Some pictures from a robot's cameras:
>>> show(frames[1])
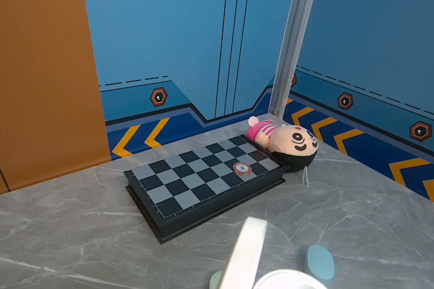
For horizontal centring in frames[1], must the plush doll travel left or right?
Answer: left
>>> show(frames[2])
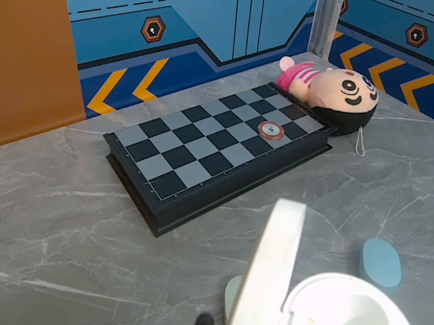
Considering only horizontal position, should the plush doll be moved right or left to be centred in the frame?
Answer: left
